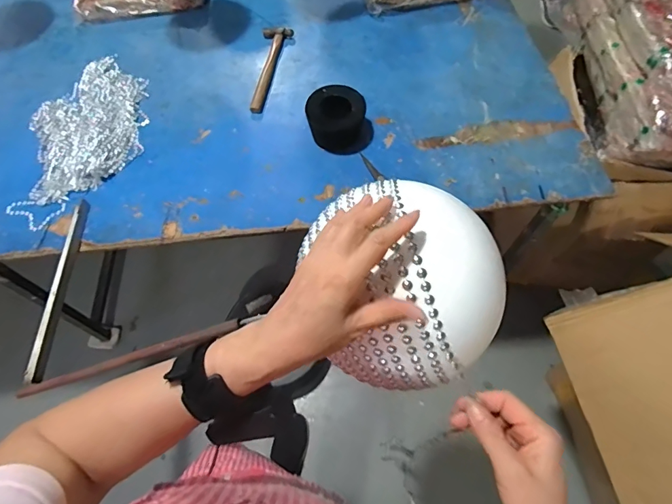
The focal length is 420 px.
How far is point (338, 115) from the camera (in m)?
0.82
